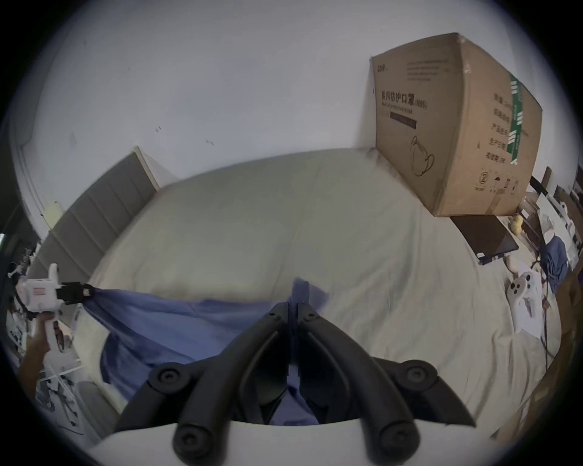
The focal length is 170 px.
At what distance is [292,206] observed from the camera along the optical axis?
509 mm

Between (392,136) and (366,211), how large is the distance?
433 mm

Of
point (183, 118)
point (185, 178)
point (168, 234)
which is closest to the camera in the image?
point (168, 234)

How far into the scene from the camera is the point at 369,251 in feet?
1.139

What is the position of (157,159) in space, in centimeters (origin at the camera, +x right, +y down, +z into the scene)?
(-94.1, -51.8, 90.5)

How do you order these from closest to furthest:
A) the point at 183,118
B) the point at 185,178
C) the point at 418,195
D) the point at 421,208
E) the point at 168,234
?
1. the point at 421,208
2. the point at 418,195
3. the point at 168,234
4. the point at 183,118
5. the point at 185,178

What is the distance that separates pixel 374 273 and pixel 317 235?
159 millimetres

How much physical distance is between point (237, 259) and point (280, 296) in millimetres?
146

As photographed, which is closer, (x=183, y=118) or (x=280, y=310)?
(x=280, y=310)

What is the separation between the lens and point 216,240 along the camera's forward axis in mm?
462

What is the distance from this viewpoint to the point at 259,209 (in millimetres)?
526

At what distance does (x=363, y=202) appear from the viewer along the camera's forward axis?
1.527 feet

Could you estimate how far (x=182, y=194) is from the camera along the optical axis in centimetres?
78.3

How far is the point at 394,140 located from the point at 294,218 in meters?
0.545

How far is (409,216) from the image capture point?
1.295 ft

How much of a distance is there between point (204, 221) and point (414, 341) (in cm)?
64.6

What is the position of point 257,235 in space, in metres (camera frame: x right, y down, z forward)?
(-0.086, 0.007, 0.442)

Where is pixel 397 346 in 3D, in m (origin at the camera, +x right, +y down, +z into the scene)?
(0.168, 0.181, 0.203)

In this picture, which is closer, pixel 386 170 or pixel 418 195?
pixel 418 195

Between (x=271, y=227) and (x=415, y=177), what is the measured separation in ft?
1.632

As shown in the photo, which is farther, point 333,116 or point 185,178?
point 185,178

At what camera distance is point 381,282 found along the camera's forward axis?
0.291 m

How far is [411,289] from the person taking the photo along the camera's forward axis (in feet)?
0.864
